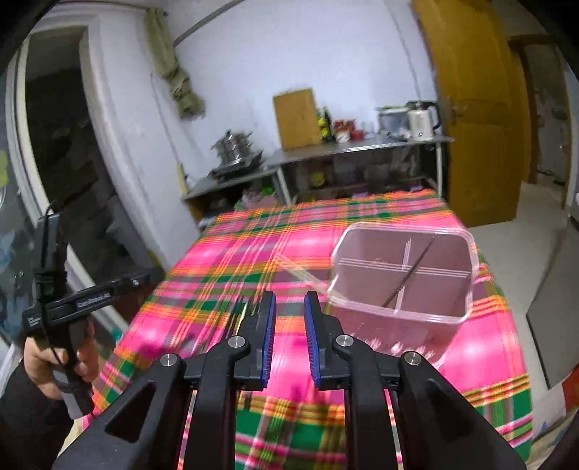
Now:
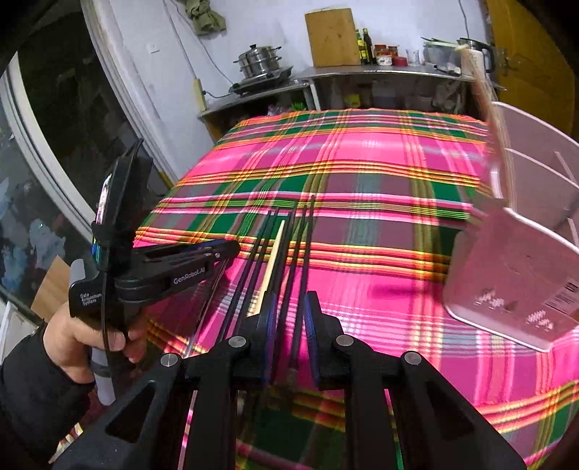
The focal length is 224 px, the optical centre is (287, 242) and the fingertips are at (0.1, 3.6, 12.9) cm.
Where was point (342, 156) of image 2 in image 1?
[287, 254]
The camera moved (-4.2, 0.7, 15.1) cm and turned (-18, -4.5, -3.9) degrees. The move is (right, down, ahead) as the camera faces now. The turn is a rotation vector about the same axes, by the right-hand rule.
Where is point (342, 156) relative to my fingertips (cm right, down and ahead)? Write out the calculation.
Same point in image 1: (287, 254)
Lens distortion: too large to triangulate
Estimated depth ≈ 30.1 cm
Right of the camera ≈ 8.1 cm
Down from the camera ≈ -12.5 cm
Offset = (right, down, depth) − fingertips = (8.1, -12.5, 30.1) − (0.1, 3.6, 12.9) = (8.0, -16.1, 17.2) cm
Between the fingers? no
